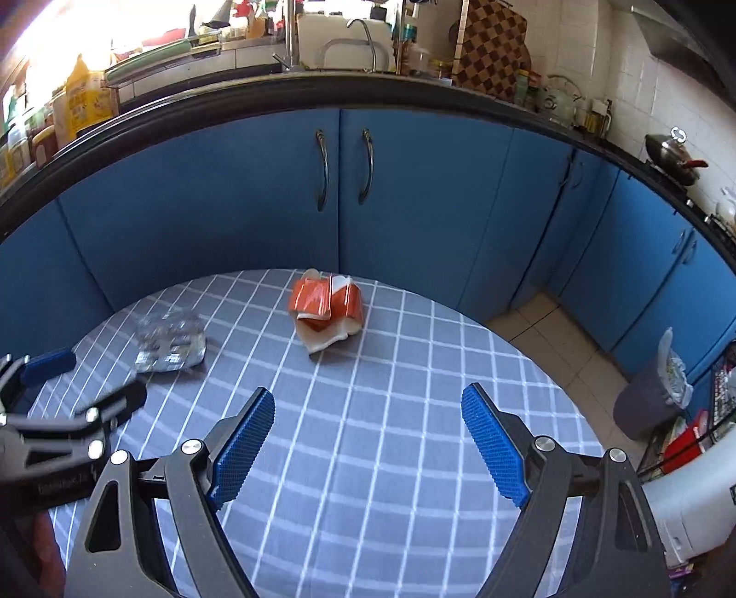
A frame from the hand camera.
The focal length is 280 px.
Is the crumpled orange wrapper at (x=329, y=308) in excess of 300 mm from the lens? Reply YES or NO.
NO
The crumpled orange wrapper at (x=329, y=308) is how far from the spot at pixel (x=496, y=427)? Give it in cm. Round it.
Around 14 cm, point to point.
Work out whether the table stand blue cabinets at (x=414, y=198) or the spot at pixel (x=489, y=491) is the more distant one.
The table stand blue cabinets at (x=414, y=198), I'd say.
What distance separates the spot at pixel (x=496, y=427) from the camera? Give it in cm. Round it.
That's 8 cm.
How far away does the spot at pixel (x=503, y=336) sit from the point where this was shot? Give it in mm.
Around 1013 mm.
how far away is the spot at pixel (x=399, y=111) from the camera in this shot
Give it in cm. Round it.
Its depth is about 31 cm.
